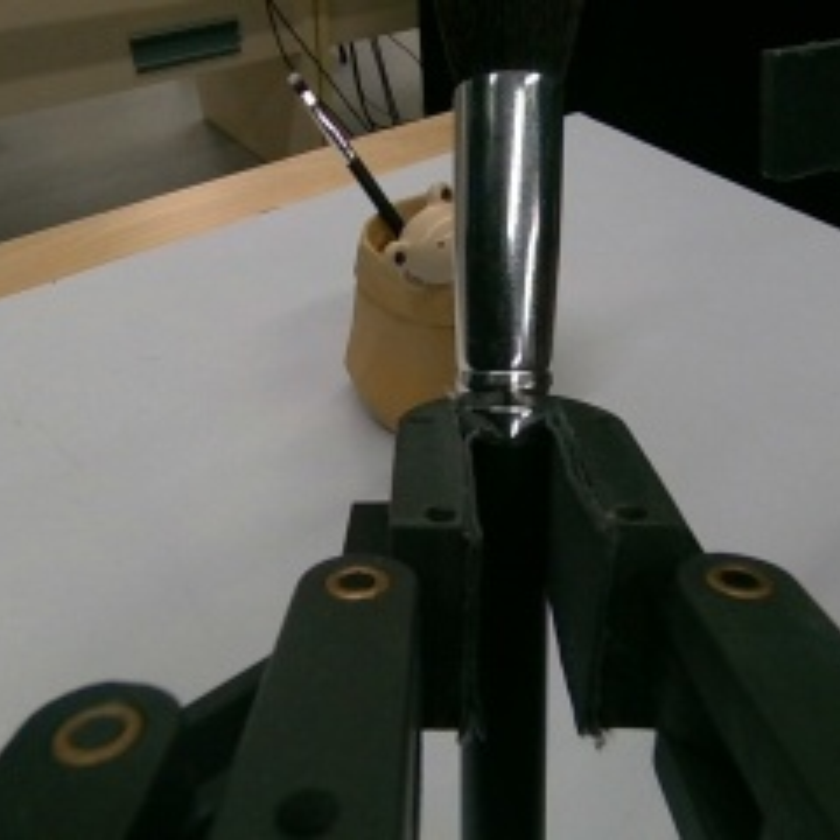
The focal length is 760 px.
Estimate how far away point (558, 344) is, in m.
0.368
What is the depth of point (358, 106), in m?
1.685
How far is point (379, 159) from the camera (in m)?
0.555
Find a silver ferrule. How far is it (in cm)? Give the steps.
Position in the image: (505, 103)
Edge pixels: (509, 71), (509, 400)
Apparent size = 400 − 71 = 329 px
Real size ≈ 3.5 cm
Distance from the camera = focal length × real size ÷ apparent size = 760 × 3.5 ÷ 329 = 8.1 cm
